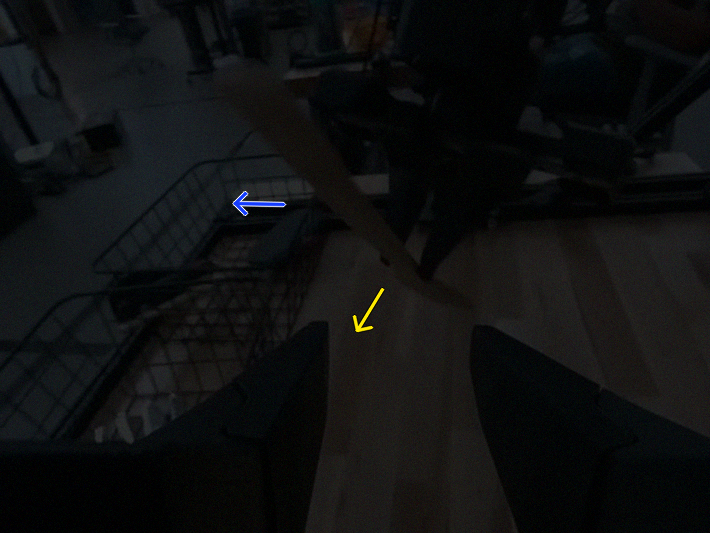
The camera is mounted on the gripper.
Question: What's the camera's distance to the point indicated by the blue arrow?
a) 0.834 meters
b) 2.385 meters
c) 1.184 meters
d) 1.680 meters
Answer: a) 0.834 meters

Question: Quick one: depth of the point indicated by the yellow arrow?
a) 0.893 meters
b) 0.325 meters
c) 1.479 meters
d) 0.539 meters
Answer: d) 0.539 meters

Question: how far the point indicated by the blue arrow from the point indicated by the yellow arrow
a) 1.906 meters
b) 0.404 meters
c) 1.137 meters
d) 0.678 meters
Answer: b) 0.404 meters

